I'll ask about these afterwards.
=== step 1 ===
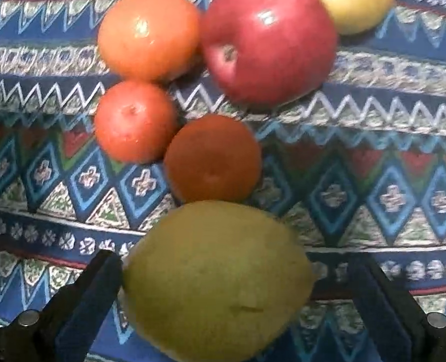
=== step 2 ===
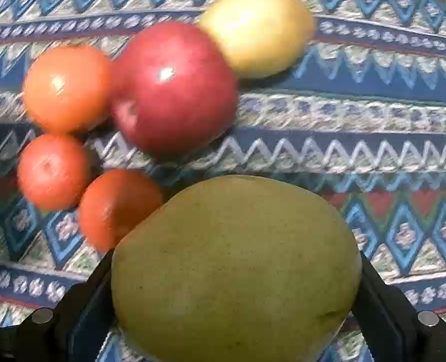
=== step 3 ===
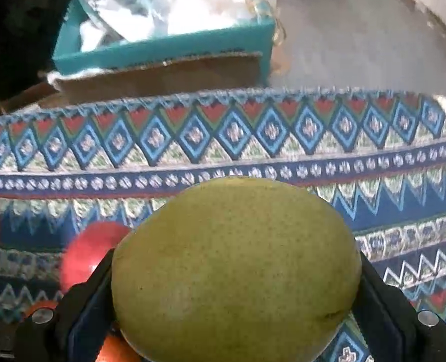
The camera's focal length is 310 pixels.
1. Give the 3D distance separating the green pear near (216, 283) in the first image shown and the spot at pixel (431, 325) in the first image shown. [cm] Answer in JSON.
{"estimate_cm": 6.7}
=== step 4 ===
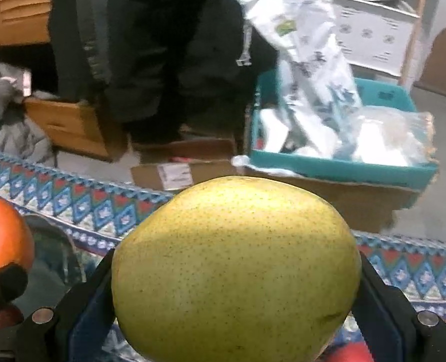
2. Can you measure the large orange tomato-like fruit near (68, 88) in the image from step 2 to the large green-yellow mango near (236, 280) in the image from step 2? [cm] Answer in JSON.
{"estimate_cm": 13.7}
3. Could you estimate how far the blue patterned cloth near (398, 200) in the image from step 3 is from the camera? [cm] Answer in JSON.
{"estimate_cm": 25.3}
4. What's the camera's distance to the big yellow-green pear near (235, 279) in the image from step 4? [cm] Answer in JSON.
{"estimate_cm": 7.8}
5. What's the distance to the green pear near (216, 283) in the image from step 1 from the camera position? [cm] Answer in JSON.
{"estimate_cm": 9.4}
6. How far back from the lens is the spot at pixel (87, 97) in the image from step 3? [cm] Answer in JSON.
{"estimate_cm": 46.8}
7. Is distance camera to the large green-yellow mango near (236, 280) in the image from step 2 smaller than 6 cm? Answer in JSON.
{"estimate": false}
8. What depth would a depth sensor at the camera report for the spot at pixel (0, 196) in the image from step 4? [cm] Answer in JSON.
{"estimate_cm": 40.7}
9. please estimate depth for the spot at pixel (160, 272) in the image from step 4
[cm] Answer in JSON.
{"estimate_cm": 8.3}
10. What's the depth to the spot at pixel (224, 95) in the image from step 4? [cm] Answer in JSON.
{"estimate_cm": 63.4}
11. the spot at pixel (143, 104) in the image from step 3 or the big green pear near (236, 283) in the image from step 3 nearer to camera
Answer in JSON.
{"estimate": "big green pear near (236, 283) in the image from step 3"}
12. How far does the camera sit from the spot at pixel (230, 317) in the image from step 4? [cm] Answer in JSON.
{"estimate_cm": 7.7}
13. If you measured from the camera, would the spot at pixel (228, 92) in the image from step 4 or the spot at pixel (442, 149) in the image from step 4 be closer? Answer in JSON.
{"estimate": "spot at pixel (228, 92) in the image from step 4"}
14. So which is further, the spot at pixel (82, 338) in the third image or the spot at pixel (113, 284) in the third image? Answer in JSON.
{"estimate": "spot at pixel (113, 284) in the third image"}
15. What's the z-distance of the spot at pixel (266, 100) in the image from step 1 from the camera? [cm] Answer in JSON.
{"estimate_cm": 14.7}
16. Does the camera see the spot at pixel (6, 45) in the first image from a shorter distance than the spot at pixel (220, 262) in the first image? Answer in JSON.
{"estimate": false}
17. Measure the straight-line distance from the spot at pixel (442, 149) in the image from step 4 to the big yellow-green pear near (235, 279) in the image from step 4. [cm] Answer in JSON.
{"estimate_cm": 133.9}
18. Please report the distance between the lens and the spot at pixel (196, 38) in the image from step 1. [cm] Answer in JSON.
{"estimate_cm": 15.0}
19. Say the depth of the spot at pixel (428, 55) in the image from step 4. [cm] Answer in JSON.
{"estimate_cm": 124.1}
